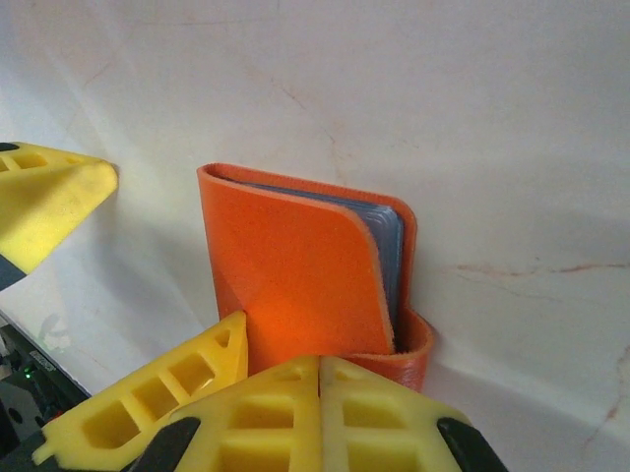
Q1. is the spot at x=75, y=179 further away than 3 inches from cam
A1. yes

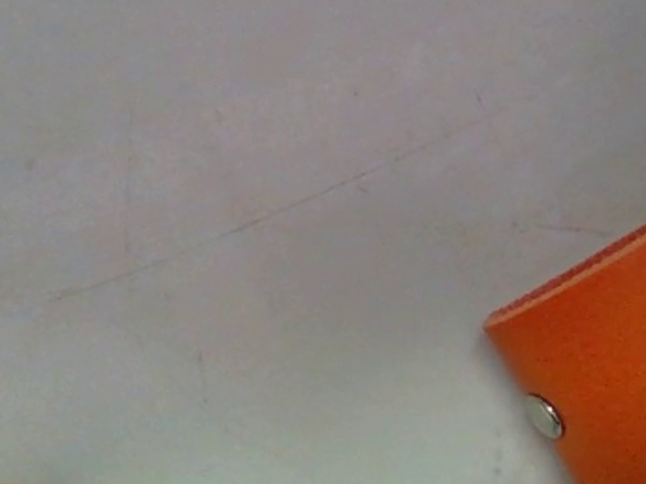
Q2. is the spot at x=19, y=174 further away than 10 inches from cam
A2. no

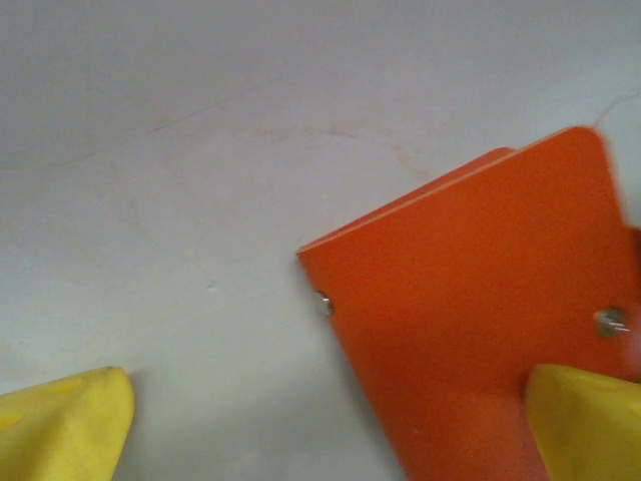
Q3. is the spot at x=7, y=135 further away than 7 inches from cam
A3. no

